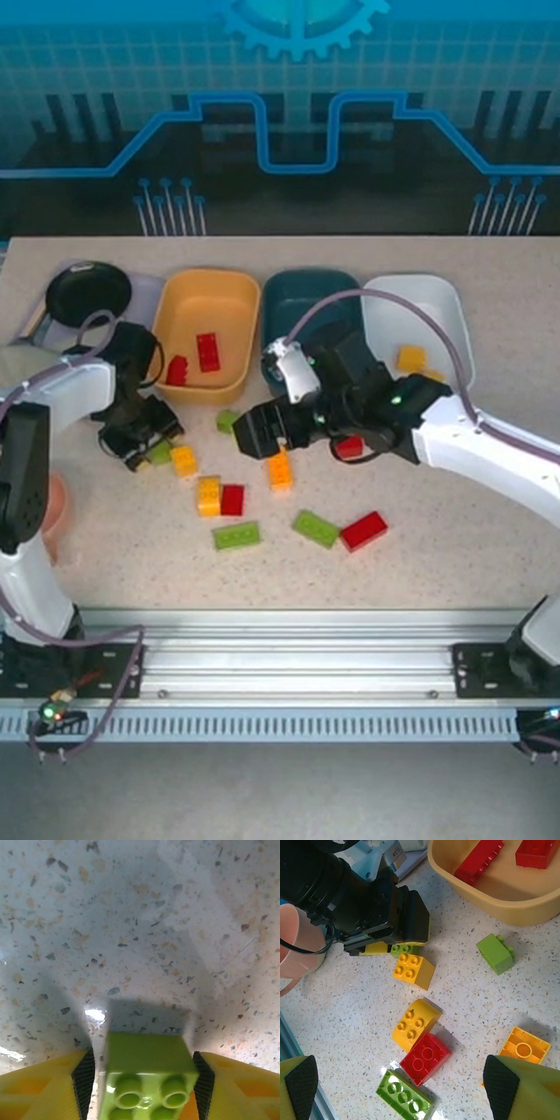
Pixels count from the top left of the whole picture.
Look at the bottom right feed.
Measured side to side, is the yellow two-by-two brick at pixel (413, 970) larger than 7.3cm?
No

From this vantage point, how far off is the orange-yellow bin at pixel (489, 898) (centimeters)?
20.3cm

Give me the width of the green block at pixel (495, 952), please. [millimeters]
23mm

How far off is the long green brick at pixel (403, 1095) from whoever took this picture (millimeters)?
256mm

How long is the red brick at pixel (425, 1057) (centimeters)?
5.2cm

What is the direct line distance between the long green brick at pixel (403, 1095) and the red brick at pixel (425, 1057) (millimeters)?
56mm

